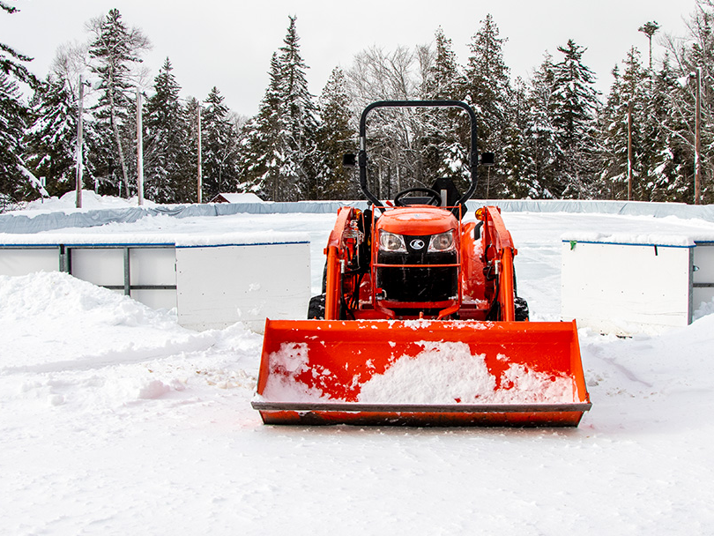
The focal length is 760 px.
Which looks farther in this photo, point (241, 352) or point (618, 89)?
point (618, 89)

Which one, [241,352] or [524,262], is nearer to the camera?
[241,352]

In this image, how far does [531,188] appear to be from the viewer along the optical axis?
52.7 meters

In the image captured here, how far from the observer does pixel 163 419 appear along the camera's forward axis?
512 centimetres

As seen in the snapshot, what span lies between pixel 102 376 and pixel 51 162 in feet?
161

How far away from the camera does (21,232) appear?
2282cm

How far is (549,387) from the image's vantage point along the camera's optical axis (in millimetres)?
4802

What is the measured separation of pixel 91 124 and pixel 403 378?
52.9 metres

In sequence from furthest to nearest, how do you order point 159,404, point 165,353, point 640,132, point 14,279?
point 640,132, point 14,279, point 165,353, point 159,404

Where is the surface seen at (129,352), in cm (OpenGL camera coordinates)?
(-216, -80, -743)

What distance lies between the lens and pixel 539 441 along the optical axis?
14.7 feet

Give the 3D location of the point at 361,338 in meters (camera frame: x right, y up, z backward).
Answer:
(0.03, -0.45, -4.95)

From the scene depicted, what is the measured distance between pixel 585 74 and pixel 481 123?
10.7 meters

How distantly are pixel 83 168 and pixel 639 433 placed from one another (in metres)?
51.7

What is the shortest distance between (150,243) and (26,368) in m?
2.97

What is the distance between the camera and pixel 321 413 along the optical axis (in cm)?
463

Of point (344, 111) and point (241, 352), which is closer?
point (241, 352)

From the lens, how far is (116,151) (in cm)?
5607

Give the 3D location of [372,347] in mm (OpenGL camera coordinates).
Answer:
(103, -516, -4957)

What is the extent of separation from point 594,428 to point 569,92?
5524cm

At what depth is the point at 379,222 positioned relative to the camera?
18.4 ft

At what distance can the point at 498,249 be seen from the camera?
5736 millimetres

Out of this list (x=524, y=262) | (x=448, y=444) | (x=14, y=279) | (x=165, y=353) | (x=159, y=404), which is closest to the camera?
(x=448, y=444)
